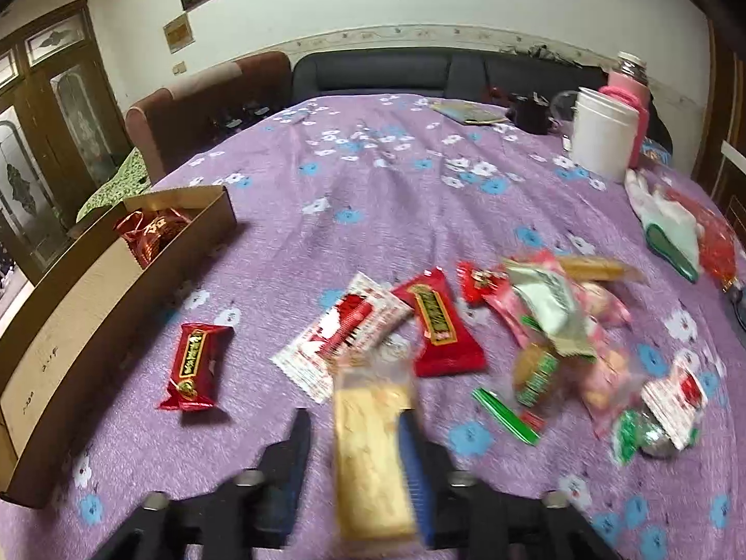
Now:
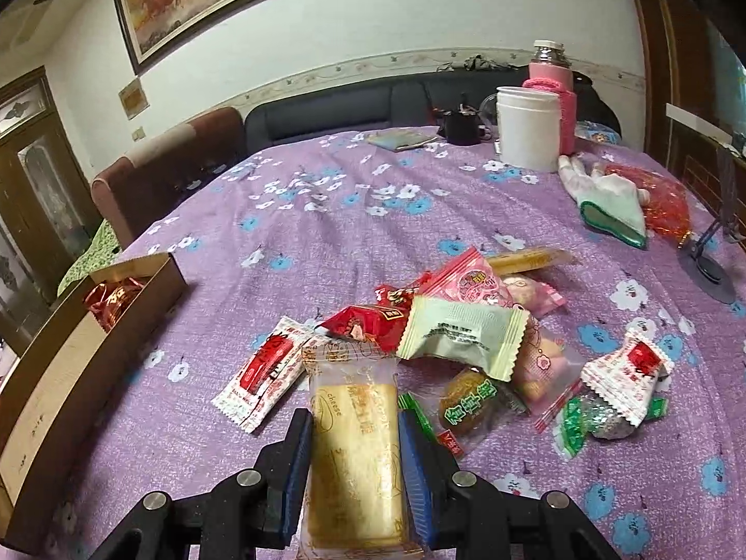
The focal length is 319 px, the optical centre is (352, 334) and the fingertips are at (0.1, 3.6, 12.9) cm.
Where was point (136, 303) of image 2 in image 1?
[183, 235]
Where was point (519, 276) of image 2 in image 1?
[594, 283]
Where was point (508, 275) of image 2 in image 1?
[586, 280]
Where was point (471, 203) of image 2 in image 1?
[545, 195]
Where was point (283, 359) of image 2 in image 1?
[360, 324]
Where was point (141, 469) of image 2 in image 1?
[177, 425]
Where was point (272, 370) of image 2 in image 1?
[347, 334]
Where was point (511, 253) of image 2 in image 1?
[586, 258]
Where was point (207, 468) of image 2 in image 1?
[262, 433]
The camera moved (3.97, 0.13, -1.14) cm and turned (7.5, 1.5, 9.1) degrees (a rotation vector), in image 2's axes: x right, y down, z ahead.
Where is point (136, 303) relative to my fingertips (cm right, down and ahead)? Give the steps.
Match in image 1: (183, 235)
Lens distortion: too large to triangulate
Estimated depth ~ 22.1 cm
Right of the camera ~ -18.0 cm
Down from the camera ~ -2.7 cm
From the fingertips = (right, down, depth) - fingertips = (-18.0, -2.7, 22.1) - (0.1, 3.6, 12.9) = (-18.1, -6.3, 9.2) cm
Between the fingers? no
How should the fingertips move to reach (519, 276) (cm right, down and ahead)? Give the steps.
Match in image 1: (594, 283)
Lens distortion: too large to triangulate
Estimated depth ~ 17.3 cm
Right of the camera ~ 10.2 cm
Down from the camera ~ -3.6 cm
From the fingertips = (right, down, depth) - fingertips = (10.2, -3.6, 17.3) - (0.1, 3.6, 12.9) = (10.1, -7.2, 4.4) cm
Between the fingers? no
